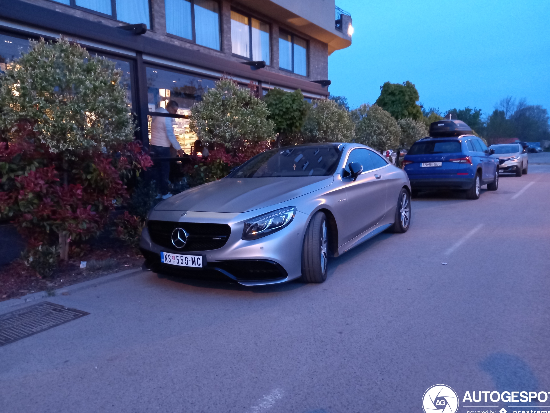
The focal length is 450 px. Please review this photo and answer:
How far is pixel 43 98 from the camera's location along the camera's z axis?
533 centimetres

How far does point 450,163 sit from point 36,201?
9.32 metres

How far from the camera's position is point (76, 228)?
217 inches

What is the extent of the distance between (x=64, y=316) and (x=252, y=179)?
2.71 metres

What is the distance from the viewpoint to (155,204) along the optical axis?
7.32 m

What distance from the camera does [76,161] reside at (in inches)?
230

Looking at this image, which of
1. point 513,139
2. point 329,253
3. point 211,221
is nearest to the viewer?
point 211,221

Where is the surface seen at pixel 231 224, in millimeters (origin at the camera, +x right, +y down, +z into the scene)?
(-430, 175, 4453)

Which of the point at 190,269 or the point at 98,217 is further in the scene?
the point at 98,217

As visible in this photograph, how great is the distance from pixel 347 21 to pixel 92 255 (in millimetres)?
15513

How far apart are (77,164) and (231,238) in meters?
2.72

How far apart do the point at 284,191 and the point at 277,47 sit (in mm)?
11294

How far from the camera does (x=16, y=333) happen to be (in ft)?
13.4

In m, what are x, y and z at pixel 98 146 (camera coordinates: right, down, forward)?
(-2.24, -0.76, 5.76)

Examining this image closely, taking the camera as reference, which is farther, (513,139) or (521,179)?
(513,139)

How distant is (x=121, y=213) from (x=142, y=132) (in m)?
2.25

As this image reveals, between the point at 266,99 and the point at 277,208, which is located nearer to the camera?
the point at 277,208

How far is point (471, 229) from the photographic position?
7.87 metres

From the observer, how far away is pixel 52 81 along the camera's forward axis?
5350 mm

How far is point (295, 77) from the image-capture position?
16.4 meters

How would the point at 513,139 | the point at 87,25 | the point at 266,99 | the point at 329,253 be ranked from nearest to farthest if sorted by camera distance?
the point at 329,253 < the point at 87,25 < the point at 266,99 < the point at 513,139

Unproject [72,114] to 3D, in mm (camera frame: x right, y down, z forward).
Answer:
(-2427, -1106, 5413)

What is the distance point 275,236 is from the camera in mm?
4456
